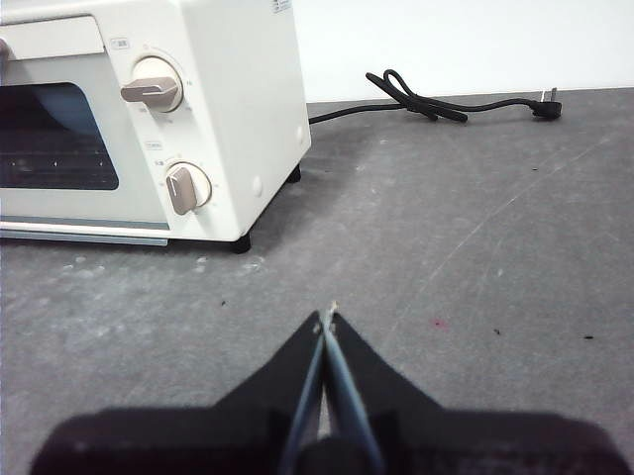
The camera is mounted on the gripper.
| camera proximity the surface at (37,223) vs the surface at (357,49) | The surface at (37,223) |
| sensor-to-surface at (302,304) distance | 330 mm |
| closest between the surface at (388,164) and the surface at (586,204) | The surface at (586,204) |
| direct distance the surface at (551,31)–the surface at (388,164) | 348 mm |
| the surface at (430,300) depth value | 318 mm |
